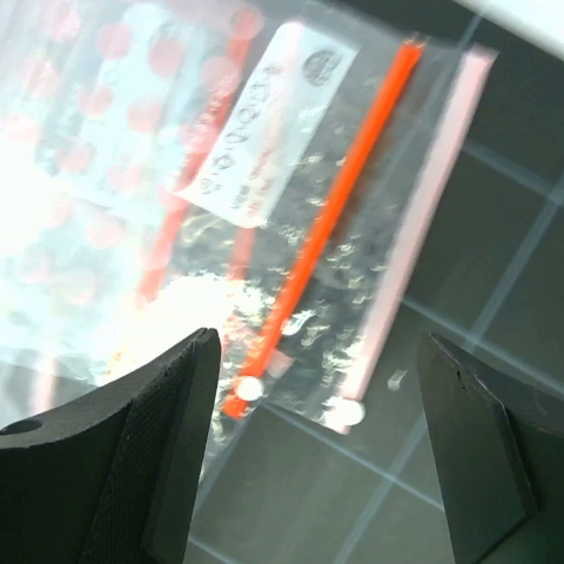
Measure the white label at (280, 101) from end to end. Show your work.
Actual size ≈ 13.4 cm
Endpoints: (218, 214), (319, 32)
Apparent size = √((319 − 218)² + (214 − 32)²) = 208 px
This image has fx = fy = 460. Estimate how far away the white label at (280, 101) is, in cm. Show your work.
Distance = focal length × actual size ÷ apparent size = 460 × 13.4 ÷ 208 = 29.6 cm
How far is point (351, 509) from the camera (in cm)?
30.9
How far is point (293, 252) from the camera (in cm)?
30.3
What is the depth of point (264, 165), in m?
0.30
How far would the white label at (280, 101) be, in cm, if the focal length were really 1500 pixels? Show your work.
Distance = focal length × actual size ÷ apparent size = 1500 × 13.4 ÷ 208 = 96.6 cm
